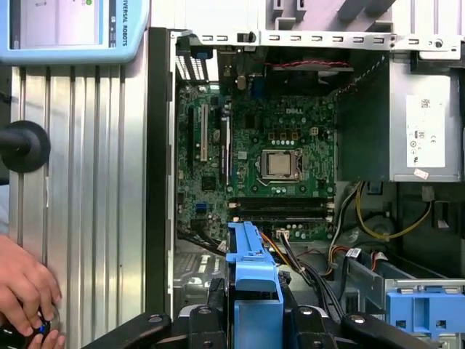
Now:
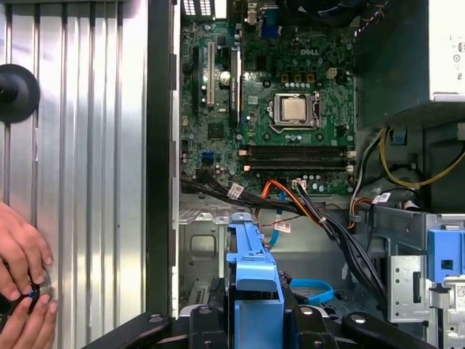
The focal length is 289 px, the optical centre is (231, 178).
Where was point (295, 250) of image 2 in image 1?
hidden
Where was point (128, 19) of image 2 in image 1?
[130, 79]
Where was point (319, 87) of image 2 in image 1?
[302, 143]
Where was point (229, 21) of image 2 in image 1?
[222, 83]
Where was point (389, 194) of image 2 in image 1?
[359, 250]
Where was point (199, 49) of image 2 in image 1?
[194, 109]
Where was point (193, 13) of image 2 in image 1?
[188, 77]
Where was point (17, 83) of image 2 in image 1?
[30, 138]
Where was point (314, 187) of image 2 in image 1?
[297, 235]
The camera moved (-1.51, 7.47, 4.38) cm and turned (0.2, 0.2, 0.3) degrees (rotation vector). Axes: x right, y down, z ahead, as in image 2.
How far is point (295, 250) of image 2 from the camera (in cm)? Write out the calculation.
In image 1: hidden, so can't triangulate
Estimated depth ≈ 42.0 cm
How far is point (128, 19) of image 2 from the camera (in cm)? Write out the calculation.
In image 1: (130, 79)
Lens distortion: small
Without the rotation = (130, 79) rotated by (-0.2, -0.2, -0.3) degrees = (128, 81)
Parallax in y = 81 - 19 = 62 px
Pixels from centre = 81 - 178 = -97 px
Depth = (focal length * move down - pixels from centre * move ahead) / parallax = (289 * 7.47 - (-97) * 4.38) / 62 = (2158.83 - (-424.86)) / 62 = 2583.69 / 62 = 41.7 cm
